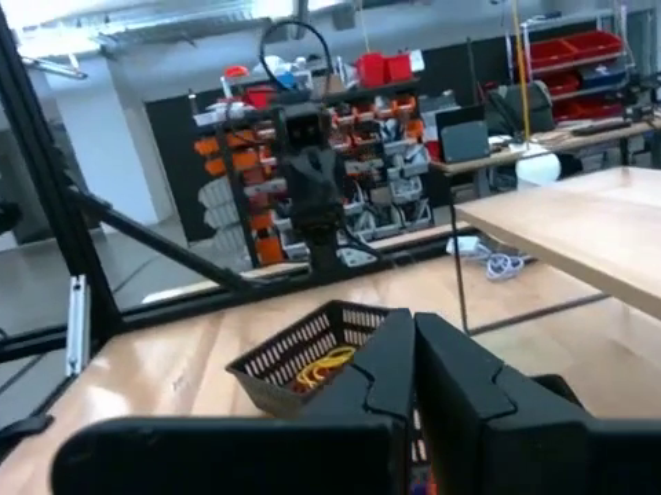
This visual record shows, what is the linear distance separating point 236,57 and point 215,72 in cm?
23.9

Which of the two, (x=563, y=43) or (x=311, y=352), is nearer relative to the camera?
(x=311, y=352)

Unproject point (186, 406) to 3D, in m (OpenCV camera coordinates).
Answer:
(-0.152, 0.170, 0.484)

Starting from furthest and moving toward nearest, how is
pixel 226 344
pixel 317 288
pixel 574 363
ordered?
1. pixel 317 288
2. pixel 226 344
3. pixel 574 363

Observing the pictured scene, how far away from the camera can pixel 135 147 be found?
434.2 cm

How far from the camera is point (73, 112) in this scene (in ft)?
13.972

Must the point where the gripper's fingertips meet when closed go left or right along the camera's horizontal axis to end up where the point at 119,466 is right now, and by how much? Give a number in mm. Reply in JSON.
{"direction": "left", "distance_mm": 36}

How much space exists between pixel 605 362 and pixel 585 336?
1.89 inches

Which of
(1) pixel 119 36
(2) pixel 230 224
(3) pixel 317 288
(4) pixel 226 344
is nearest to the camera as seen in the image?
(4) pixel 226 344

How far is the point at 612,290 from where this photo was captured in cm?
22.6

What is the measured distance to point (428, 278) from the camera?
2.198ft

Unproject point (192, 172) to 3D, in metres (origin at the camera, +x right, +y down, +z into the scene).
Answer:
(-1.133, -0.619, 3.770)

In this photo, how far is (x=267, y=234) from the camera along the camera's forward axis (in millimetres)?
2860

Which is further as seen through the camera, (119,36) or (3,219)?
(119,36)

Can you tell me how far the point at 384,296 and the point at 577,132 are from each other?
2.338 meters

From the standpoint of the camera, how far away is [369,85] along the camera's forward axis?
2.250 meters

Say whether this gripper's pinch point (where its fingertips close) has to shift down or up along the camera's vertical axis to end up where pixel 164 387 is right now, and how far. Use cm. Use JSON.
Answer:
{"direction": "down", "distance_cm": 14.5}

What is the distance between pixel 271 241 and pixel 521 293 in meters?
2.383

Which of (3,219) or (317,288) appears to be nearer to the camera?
(317,288)

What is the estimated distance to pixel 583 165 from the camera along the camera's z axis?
9.409ft

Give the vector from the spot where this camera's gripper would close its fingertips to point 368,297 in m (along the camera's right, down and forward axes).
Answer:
(0.038, 0.056, 0.552)

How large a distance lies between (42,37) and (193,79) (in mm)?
1270

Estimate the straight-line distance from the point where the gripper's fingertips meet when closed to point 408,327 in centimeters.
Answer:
2.1

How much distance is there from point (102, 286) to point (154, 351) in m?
0.161

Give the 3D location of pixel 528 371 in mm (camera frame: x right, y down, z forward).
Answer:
(180, 114, 389)

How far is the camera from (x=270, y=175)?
269.8 centimetres

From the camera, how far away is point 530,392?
2.37 inches
